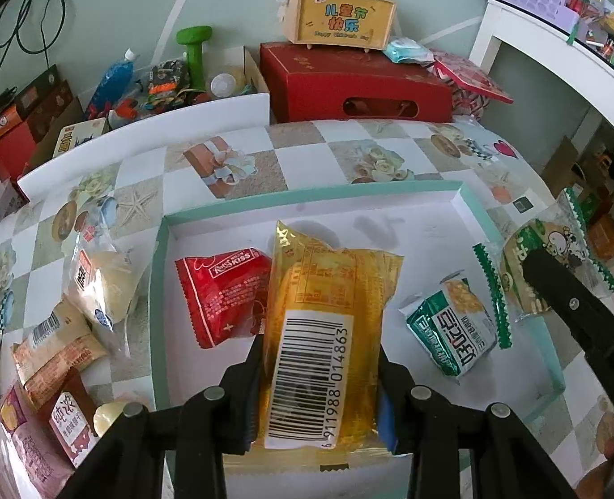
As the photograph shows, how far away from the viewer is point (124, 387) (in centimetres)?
15.0

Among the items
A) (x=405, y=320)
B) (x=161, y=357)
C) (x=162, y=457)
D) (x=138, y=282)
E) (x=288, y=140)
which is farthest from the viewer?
(x=288, y=140)

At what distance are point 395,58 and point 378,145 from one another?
0.308 metres

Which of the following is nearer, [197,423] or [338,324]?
[197,423]

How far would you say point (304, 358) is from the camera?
0.280 feet

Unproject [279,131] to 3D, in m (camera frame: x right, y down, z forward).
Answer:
(-0.033, -0.143, 0.308)

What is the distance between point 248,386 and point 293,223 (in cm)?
17.1

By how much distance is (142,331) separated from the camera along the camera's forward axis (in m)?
0.176

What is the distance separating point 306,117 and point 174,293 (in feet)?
1.059

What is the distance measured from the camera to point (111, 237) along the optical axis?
217mm

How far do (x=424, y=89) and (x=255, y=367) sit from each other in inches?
20.38

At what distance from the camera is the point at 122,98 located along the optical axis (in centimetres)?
38.7

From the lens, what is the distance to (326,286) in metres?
0.098

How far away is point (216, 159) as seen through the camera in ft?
0.895

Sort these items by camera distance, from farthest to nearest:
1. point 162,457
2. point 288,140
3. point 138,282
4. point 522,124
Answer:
1. point 522,124
2. point 288,140
3. point 138,282
4. point 162,457

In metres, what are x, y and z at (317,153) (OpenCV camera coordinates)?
(0.011, -0.105, 0.289)

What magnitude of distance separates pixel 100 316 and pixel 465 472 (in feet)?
0.957

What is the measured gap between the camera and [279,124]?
1.053 feet

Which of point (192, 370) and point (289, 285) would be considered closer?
point (289, 285)

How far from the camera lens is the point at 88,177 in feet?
0.827

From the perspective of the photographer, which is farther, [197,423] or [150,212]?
[150,212]

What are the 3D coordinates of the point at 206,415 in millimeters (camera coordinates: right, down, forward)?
(-29, 45, 63)

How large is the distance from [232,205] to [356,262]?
0.140 metres
